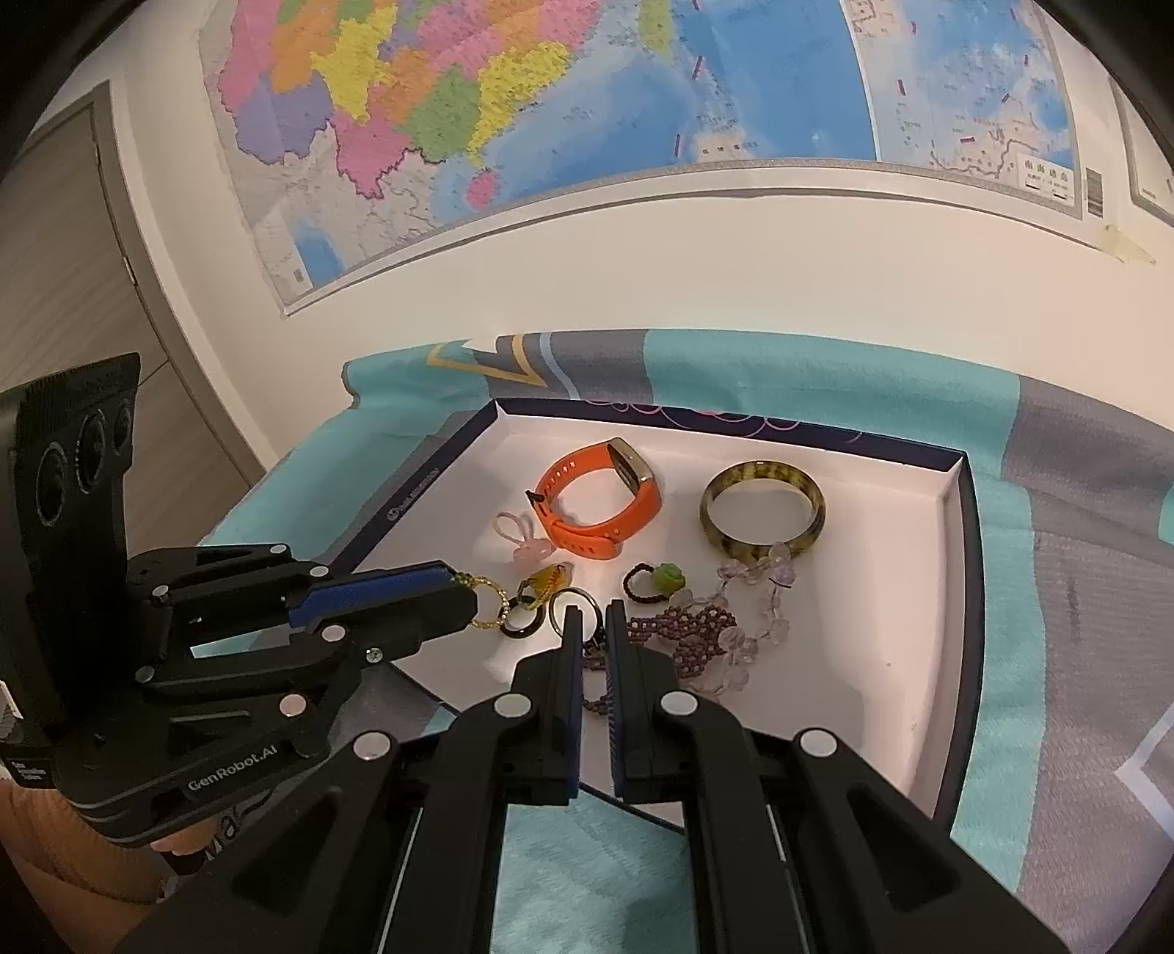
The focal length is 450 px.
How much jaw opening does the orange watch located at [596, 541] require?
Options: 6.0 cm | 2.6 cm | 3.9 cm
6.0 cm
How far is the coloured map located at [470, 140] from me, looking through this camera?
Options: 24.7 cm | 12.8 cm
24.7 cm
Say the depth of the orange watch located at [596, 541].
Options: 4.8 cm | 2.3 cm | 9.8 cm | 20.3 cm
20.3 cm
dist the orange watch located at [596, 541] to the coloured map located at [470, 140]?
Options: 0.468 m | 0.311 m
0.311 m
